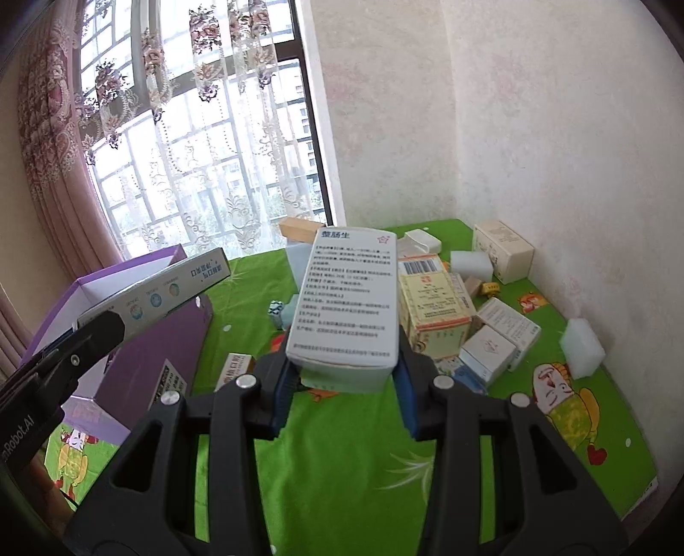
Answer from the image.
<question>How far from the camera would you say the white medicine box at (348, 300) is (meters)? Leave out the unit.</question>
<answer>0.101</answer>
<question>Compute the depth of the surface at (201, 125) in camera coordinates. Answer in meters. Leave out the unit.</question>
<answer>0.609</answer>
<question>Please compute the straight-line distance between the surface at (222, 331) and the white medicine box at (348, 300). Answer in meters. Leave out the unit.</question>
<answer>0.291</answer>
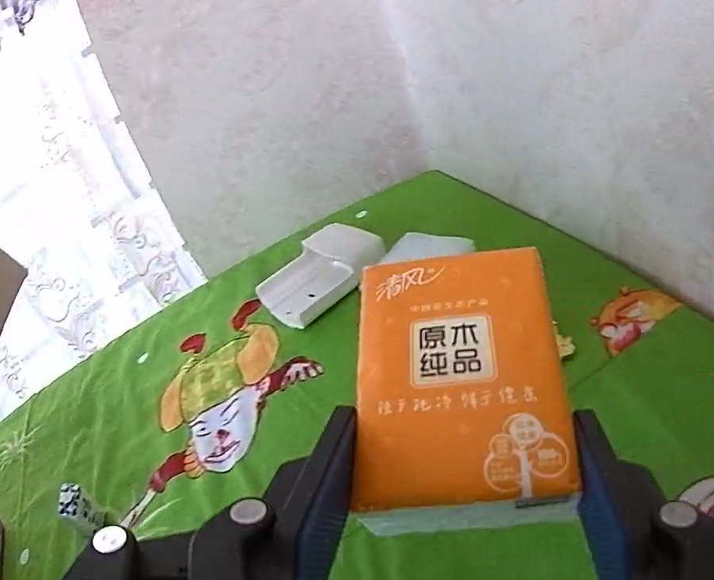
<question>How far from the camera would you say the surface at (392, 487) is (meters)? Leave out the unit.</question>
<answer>0.100</answer>
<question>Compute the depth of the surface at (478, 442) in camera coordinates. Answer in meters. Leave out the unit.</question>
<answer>0.100</answer>
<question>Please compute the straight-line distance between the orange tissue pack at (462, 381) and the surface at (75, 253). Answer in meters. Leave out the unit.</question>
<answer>0.769</answer>
